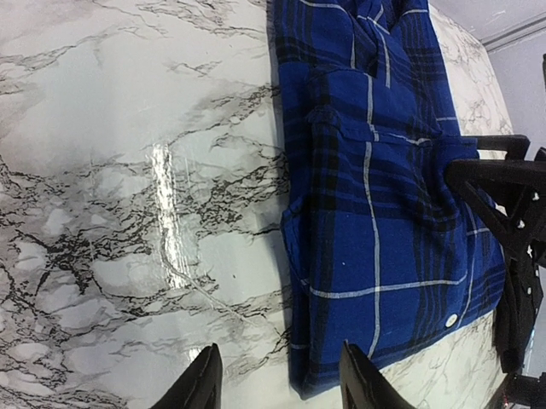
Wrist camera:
Would the gripper still be short of the plaid cloth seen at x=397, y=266 after advancing 10 cm in the direction it points? Yes or no?
Answer: no
Where does the plaid cloth sit, left or right, with respect to the gripper? Tell me briefly.
Answer: Right, no doubt.
